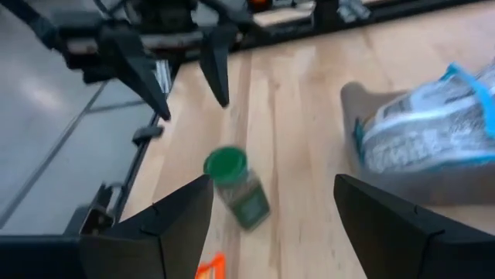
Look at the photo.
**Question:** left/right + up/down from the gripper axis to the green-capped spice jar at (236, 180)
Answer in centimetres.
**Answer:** left: 2.2 cm and down: 5.8 cm

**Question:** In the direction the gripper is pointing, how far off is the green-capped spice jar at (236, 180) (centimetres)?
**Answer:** roughly 10.5 cm

